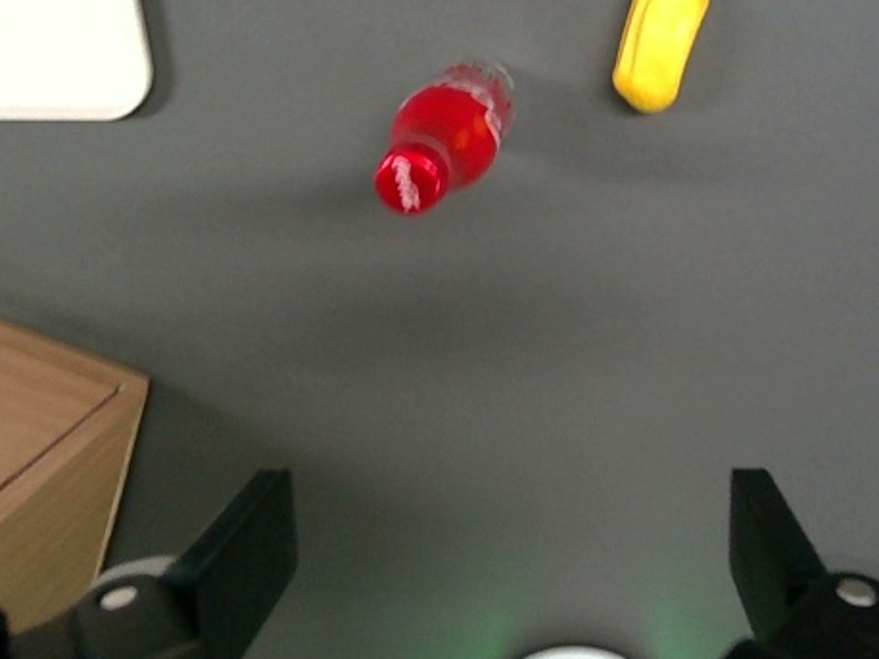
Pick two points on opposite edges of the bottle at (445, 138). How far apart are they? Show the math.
Real size ≈ 4.7 cm
Edges: (414, 95), (474, 177)
Size in the image = sqrt((474 - 414)^2 + (177 - 95)^2) = 102 px
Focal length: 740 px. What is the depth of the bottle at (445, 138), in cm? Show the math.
Distance from the camera = focal length * real size / size in the image = 740 * 4.7 / 102 = 34.1 cm
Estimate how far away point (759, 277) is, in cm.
49.2
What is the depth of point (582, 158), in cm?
46.9
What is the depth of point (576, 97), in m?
0.456
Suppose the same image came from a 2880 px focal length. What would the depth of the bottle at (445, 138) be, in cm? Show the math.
Distance from the camera = focal length * real size / size in the image = 2880 * 4.7 / 102 = 132.7 cm
